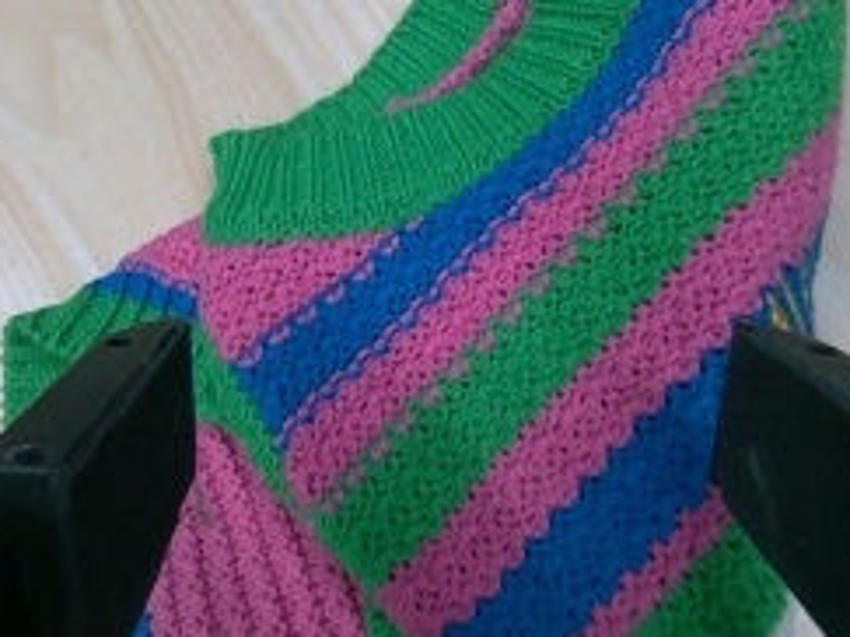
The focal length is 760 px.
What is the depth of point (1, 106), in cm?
18.6
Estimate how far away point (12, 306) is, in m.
0.17
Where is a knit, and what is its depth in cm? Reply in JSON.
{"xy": [487, 246], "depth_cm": 13.6}
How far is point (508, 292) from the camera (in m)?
0.13
